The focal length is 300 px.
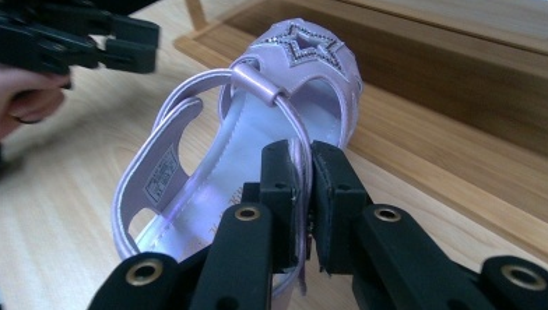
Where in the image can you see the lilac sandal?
(281, 126)

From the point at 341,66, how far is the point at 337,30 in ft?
0.89

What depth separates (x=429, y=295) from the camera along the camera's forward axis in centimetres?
5.0

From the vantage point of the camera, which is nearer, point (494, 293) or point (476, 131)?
point (494, 293)

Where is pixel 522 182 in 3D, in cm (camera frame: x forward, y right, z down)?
(21.5, 17.4, 1.9)

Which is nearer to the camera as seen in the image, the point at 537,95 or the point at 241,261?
the point at 241,261

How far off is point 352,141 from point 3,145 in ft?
1.21

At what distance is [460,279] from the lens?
53 mm

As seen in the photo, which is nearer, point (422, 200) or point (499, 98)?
point (422, 200)

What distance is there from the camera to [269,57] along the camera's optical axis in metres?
0.13

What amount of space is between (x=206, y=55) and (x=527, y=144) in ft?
1.09

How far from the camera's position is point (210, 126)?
0.30 metres

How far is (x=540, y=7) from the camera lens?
1.175 ft

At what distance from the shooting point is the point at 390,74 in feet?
1.02

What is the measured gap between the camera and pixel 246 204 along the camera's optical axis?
7.6 centimetres

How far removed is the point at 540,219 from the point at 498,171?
0.140ft

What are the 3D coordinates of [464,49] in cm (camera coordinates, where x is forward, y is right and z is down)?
(31.9, 20.0, -11.1)

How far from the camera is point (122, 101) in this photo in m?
0.35
